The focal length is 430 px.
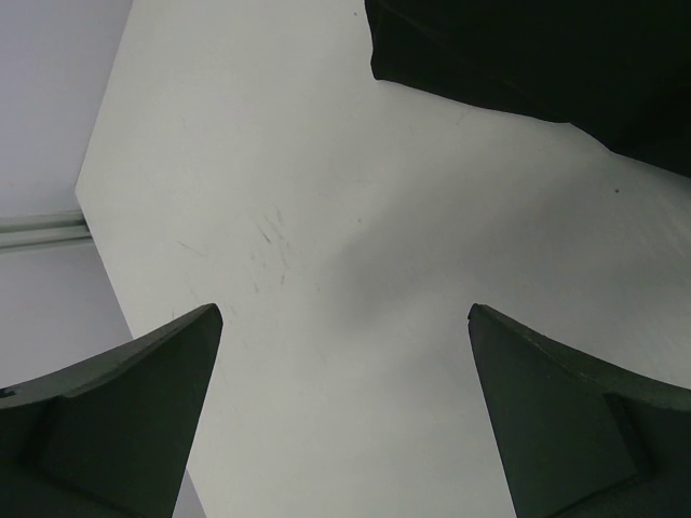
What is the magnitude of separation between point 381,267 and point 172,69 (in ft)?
0.736

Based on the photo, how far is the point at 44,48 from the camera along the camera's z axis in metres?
0.332

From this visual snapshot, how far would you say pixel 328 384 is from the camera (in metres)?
0.250

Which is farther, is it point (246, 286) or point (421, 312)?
point (246, 286)

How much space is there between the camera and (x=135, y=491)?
92 mm

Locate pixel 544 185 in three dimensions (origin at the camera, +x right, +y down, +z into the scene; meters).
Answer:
(0.071, -0.029, 0.152)

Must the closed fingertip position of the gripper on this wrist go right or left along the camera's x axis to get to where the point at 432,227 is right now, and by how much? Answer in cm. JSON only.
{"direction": "right", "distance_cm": 3.8}

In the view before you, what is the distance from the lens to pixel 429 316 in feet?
0.639

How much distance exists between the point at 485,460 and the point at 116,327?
0.469 meters

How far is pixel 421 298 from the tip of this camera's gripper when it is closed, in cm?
5.8

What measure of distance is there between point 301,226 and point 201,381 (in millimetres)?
126

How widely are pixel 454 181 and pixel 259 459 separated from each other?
0.255 m

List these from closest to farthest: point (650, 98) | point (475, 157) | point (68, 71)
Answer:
1. point (650, 98)
2. point (475, 157)
3. point (68, 71)

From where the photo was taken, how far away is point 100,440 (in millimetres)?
79

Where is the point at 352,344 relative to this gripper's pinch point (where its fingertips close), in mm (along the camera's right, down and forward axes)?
(4, 26, 82)

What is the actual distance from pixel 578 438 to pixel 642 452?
0.061 ft

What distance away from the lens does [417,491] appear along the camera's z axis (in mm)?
219

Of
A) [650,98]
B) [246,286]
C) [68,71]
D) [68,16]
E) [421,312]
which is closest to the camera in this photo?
[650,98]

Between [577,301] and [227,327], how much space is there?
0.240 metres

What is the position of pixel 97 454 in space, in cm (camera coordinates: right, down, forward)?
(-4.7, 3.5, 7.8)

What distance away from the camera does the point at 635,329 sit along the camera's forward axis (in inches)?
5.56

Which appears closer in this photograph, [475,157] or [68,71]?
[475,157]

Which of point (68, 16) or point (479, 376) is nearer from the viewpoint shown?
point (479, 376)

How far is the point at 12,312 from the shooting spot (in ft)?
1.478

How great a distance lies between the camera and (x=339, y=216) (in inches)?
8.68

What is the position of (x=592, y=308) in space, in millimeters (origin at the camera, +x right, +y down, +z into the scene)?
(86, 15, 149)

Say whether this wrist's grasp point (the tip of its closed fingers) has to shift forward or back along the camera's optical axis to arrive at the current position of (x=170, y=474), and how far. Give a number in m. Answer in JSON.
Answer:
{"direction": "back", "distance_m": 0.041}
